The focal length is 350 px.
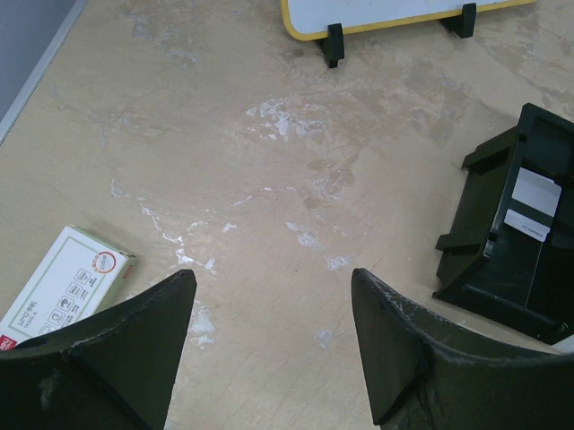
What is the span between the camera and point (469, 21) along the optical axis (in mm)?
350

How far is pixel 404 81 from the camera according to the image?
1.205ft

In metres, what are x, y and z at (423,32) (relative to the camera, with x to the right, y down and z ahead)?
(0.145, -0.203, 0.378)

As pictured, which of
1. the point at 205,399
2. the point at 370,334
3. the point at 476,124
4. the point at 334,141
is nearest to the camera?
the point at 370,334

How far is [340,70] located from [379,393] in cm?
33.0

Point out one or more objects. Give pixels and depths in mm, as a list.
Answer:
- small white-and-green box (67, 288): 268 mm

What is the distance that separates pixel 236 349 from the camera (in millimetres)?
310

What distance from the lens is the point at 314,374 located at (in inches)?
12.40

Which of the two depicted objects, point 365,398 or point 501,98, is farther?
point 501,98

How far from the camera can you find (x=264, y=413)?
305 millimetres

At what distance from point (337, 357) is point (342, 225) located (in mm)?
123

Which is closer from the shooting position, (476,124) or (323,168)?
(323,168)

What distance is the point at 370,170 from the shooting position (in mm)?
349

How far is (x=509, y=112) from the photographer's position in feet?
1.24

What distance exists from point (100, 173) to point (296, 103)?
0.648 feet

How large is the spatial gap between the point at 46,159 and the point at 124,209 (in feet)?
0.28

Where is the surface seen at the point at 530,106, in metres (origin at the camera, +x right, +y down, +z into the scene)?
(0.201, -0.094, 0.289)

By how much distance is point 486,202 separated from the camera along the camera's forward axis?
0.976ft
